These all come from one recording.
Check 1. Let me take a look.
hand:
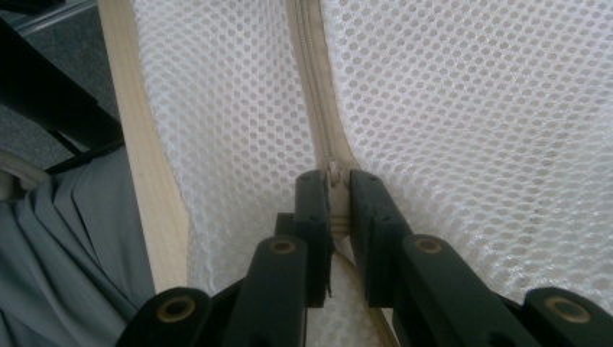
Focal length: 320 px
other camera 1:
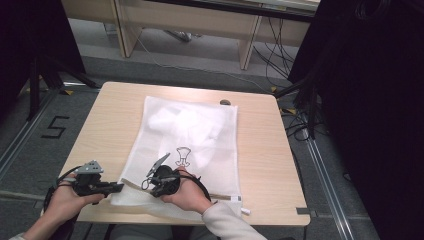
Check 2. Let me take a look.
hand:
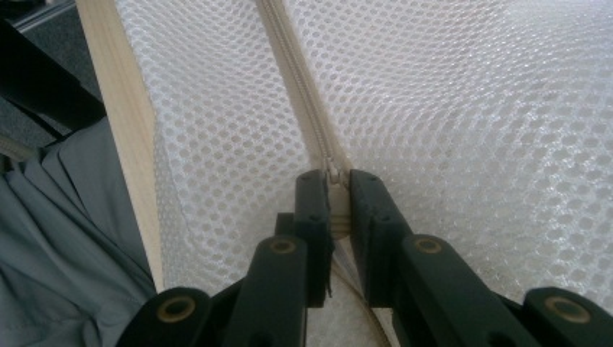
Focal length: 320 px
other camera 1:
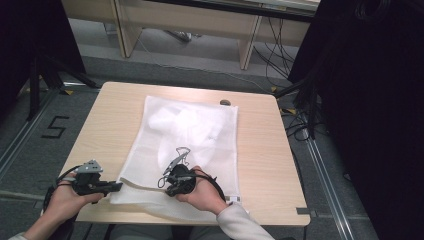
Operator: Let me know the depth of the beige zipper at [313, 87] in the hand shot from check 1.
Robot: 4.1 inches
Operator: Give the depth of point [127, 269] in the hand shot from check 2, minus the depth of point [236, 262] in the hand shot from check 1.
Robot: 4.3 inches
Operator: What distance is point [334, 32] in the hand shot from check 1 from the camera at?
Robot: 4.2 inches
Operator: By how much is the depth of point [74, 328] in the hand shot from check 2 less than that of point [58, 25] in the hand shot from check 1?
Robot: 28.4 inches
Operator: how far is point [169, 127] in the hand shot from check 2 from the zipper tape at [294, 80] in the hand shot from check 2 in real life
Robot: 1.8 inches
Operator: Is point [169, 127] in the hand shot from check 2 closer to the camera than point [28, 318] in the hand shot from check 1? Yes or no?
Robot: yes
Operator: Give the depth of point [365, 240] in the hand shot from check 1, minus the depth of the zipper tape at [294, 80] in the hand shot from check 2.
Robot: -1.5 inches
